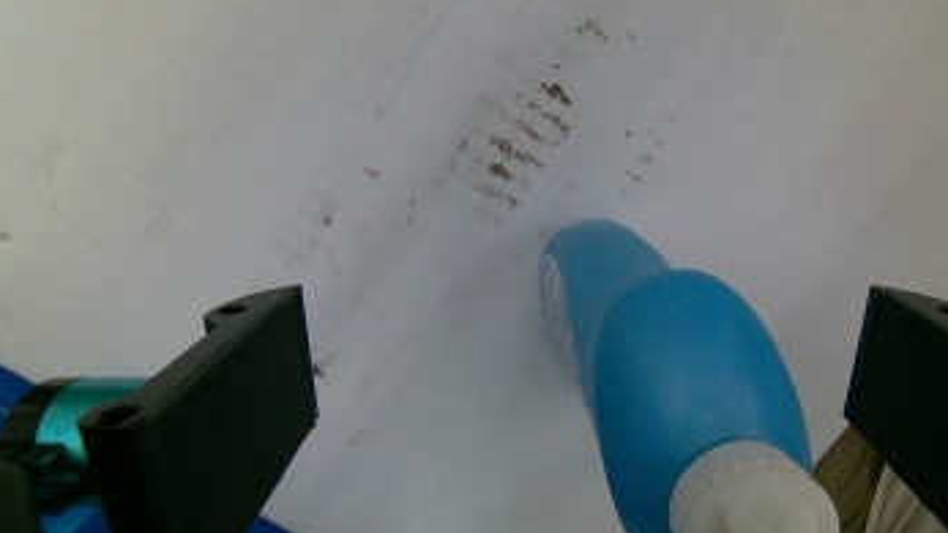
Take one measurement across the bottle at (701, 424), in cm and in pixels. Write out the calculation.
True size ~ 4.9 cm
Endpoints: (604, 462), (793, 389)
Apparent size = sqrt((793 - 604)**2 + (462 - 389)**2) = 203 px
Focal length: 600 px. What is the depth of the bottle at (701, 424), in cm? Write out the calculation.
Depth = focal length * true size / apparent size = 600 * 4.9 / 203 = 14.5 cm
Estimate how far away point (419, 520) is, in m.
0.322
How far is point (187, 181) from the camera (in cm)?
27.5
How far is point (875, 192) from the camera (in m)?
0.303
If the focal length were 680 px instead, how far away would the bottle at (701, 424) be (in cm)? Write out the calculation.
Depth = focal length * true size / apparent size = 680 * 4.9 / 203 = 16.4 cm
